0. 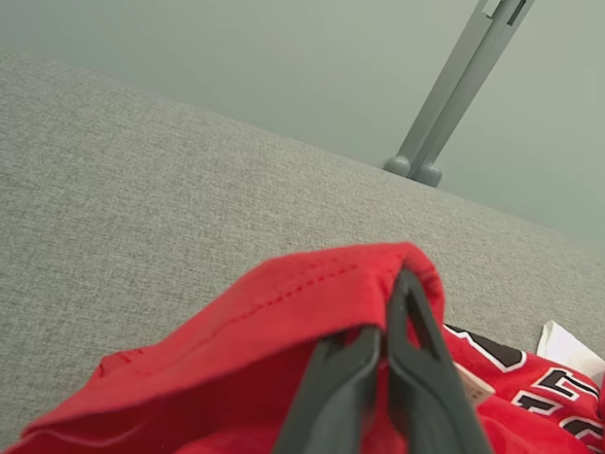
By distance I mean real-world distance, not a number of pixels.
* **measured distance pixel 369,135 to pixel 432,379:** 63 centimetres
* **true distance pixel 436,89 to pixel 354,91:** 11 centimetres
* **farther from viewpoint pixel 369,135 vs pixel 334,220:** pixel 369,135
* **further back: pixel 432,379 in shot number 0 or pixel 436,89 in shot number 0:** pixel 436,89 in shot number 0
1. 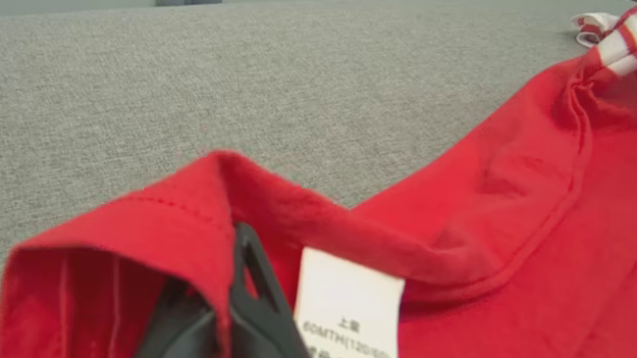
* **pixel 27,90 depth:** 19 centimetres
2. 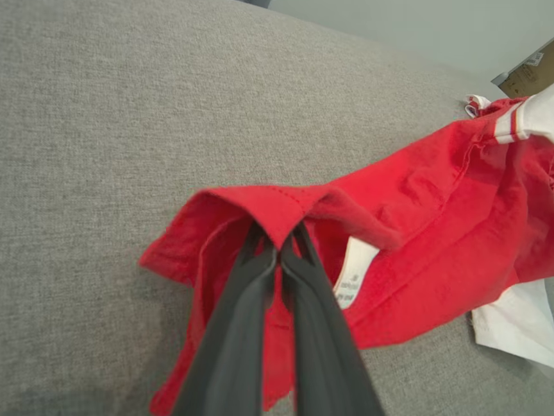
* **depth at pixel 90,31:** 18 centimetres
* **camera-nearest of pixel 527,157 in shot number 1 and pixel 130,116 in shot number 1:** pixel 130,116 in shot number 1
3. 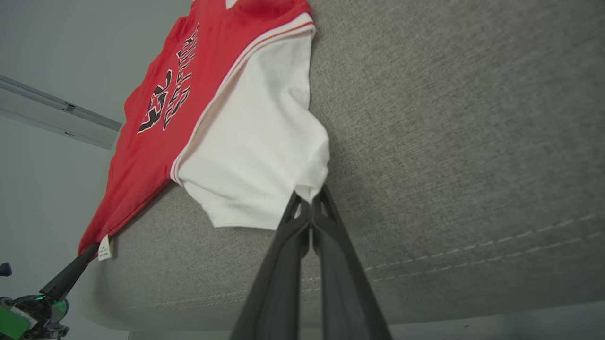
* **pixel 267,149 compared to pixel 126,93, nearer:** pixel 267,149
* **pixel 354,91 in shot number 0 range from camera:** 64 centimetres
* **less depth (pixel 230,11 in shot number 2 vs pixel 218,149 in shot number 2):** pixel 218,149 in shot number 2
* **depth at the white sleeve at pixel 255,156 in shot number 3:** 14 centimetres
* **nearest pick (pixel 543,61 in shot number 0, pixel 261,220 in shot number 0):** pixel 261,220 in shot number 0
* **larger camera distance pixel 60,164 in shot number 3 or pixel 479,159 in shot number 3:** pixel 60,164 in shot number 3
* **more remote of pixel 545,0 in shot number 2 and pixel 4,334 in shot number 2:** pixel 545,0 in shot number 2
